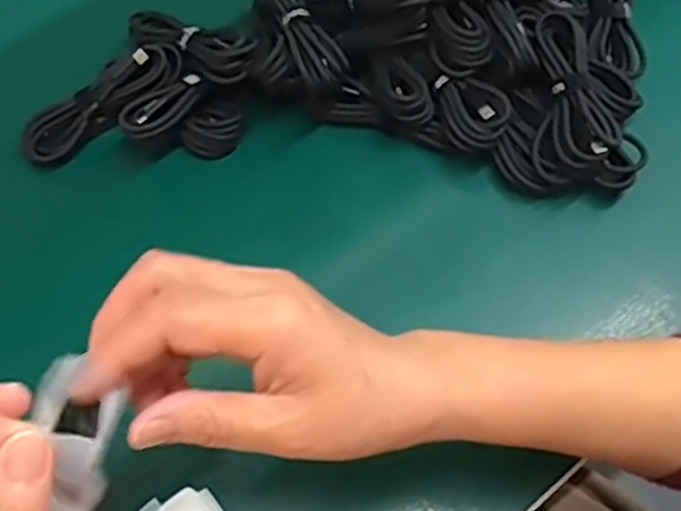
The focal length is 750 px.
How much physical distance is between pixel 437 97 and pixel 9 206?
0.968ft

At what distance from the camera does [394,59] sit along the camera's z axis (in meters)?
0.493

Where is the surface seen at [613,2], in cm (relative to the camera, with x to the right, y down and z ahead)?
(19.0, -17.6, 54.0)

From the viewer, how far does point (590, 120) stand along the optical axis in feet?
1.505

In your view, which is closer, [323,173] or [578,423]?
[578,423]

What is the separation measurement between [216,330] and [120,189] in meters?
0.288

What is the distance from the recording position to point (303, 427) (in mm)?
271

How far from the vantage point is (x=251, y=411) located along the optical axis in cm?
26.8

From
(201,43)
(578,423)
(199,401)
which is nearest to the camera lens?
(199,401)

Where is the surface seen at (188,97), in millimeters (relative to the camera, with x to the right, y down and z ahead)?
(-97, -101, 473)

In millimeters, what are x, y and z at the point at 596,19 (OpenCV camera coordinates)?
(178, -165, 540)

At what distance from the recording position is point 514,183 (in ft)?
1.575

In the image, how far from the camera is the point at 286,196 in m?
0.513

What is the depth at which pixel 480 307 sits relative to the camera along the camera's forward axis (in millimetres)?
494

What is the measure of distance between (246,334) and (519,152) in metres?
0.275

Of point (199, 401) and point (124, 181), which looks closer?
point (199, 401)

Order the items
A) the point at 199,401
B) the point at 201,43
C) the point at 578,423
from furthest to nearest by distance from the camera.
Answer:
the point at 201,43, the point at 578,423, the point at 199,401

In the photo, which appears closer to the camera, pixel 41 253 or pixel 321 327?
pixel 321 327

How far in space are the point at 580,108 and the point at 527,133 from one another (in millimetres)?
40

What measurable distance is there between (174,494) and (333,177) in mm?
229

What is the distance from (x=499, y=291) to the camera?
0.490 metres

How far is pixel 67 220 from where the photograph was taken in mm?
507

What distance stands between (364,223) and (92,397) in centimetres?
27.6
